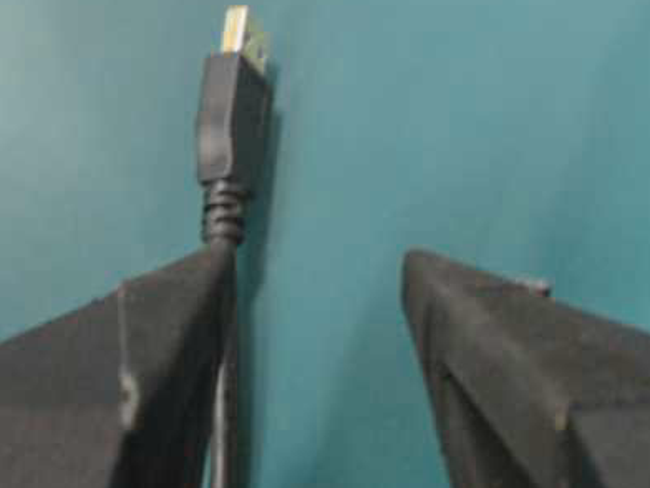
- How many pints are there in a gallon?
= 8 pints
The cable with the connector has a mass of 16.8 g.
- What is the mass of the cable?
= The cable has a mass of 16.8 g.
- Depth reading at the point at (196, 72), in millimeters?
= 229
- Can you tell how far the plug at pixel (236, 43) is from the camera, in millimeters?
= 212
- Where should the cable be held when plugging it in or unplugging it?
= By the connector's solid body
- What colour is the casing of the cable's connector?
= The connector's casing is black.
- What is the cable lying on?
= A plain, flat teal surface
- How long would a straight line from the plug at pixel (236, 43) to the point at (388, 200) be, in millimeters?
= 45
